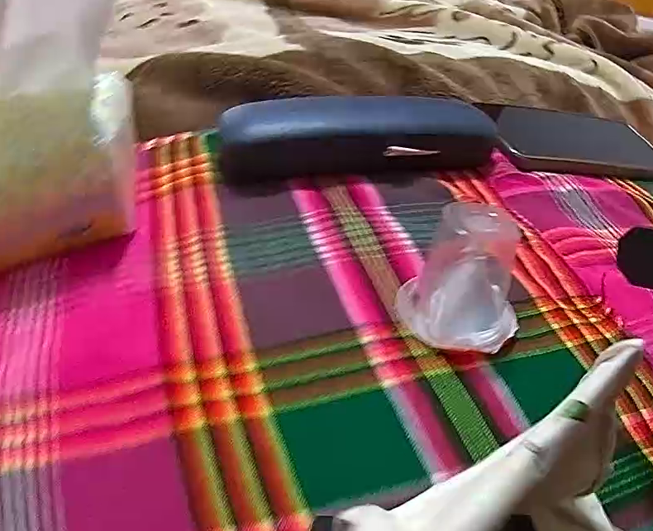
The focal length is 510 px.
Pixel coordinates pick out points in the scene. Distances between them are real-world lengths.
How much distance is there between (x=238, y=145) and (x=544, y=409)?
18.2 cm

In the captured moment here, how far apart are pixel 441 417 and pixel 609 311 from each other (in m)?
0.101

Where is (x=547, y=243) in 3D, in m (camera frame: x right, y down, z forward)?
(0.103, -0.014, 0.228)

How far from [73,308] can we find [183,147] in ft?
0.416

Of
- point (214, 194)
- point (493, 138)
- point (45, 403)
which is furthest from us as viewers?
point (493, 138)

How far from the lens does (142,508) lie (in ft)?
0.402

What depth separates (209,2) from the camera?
0.863 metres

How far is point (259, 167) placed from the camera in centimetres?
24.6

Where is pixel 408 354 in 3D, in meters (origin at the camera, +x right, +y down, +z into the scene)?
(0.028, 0.030, 0.169)

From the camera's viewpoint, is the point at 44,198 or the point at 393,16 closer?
the point at 44,198

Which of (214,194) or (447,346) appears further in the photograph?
(214,194)

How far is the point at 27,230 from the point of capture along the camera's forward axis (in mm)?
187

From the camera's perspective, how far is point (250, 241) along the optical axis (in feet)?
0.701

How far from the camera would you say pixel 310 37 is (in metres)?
0.513

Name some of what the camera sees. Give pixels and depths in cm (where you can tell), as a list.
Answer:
- pink plaid cloth (44,447): 13.5 cm
- crushed clear plastic cup (461,294)
- crumpled white tissue (482,530): 8.8 cm

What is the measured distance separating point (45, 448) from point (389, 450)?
0.355 ft

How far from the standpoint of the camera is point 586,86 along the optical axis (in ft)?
1.927

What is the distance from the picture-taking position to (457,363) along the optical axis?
167 mm
